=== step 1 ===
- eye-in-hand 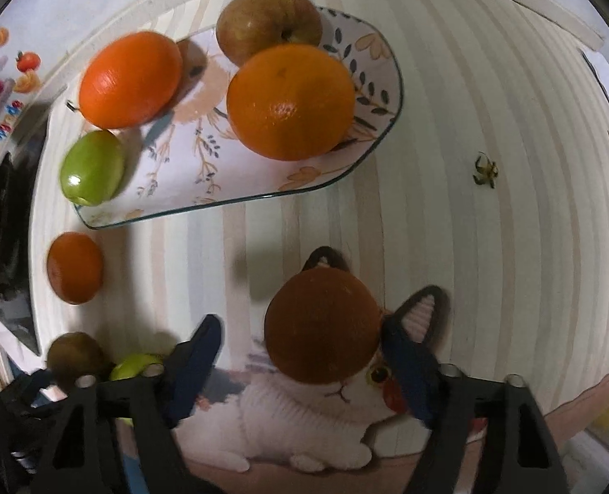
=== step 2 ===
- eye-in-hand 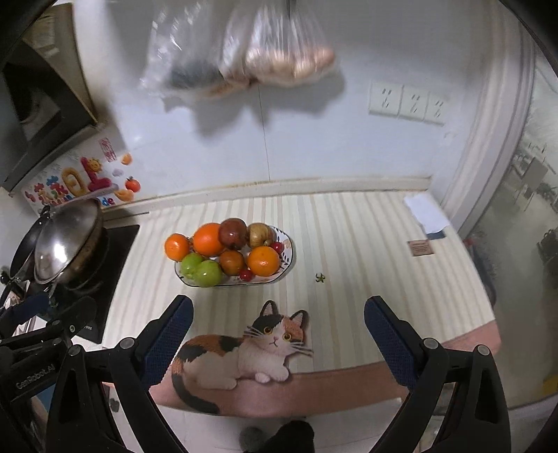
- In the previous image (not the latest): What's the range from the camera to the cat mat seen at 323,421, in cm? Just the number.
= 14.0
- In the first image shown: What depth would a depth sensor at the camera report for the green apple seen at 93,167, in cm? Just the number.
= 12.5
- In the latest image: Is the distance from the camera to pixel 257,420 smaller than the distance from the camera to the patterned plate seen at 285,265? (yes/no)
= Yes
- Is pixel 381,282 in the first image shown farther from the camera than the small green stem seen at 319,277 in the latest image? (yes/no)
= No
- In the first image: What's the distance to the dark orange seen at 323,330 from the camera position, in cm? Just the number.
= 9.6
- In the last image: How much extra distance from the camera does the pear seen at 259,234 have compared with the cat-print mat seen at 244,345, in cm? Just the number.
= 10.0
